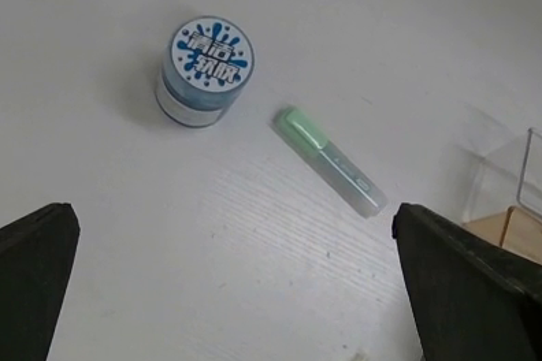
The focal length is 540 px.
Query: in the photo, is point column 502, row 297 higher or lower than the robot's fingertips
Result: lower
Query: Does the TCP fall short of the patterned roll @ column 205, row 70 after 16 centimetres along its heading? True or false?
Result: true
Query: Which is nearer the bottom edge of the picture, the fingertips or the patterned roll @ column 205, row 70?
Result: the fingertips
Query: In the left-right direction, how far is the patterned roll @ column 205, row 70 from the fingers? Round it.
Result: left 3 centimetres
